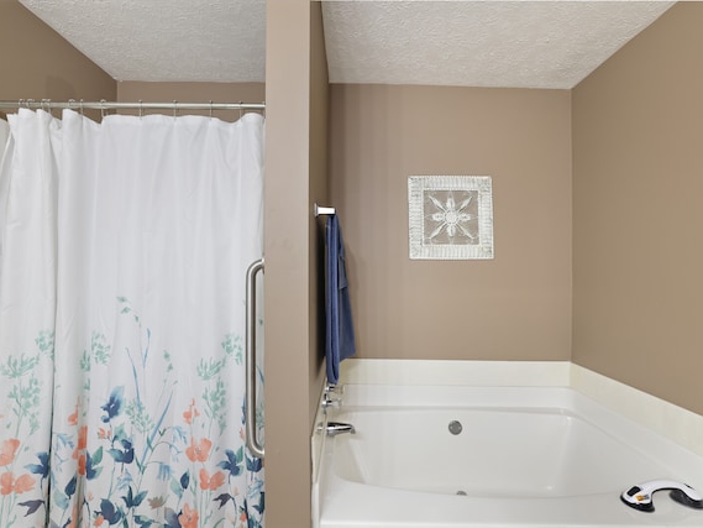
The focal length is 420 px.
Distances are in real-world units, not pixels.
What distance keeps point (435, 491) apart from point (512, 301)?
1041mm

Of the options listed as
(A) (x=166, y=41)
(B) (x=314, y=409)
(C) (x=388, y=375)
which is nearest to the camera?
(B) (x=314, y=409)

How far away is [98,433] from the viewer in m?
1.46

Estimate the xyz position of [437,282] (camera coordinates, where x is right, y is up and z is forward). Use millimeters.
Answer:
(463, -100, 2266)

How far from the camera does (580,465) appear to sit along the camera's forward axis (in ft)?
6.40

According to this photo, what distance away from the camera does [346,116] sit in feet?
7.42

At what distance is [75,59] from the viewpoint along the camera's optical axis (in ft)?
6.30

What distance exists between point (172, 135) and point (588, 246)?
1.96 m

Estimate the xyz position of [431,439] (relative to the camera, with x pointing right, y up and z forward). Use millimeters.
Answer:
(406, -888, 2140)

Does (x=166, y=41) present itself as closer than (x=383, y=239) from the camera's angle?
Yes

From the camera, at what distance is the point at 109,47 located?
1912 mm

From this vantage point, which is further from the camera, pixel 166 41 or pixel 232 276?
pixel 166 41

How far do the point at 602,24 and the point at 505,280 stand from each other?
1209 millimetres

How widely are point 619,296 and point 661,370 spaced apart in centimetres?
36

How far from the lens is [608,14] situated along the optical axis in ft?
5.35

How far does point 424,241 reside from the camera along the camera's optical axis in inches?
89.1

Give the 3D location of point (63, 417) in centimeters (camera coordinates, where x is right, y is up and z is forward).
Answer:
(-98, -52, 143)

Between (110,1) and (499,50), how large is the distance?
160cm

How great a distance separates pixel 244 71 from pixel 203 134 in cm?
78

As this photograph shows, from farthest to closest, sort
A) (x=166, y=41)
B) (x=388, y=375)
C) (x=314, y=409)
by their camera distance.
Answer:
(x=388, y=375) > (x=166, y=41) > (x=314, y=409)

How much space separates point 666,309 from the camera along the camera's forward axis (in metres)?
1.59

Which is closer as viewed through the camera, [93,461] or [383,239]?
[93,461]

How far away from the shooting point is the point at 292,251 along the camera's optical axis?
1209mm
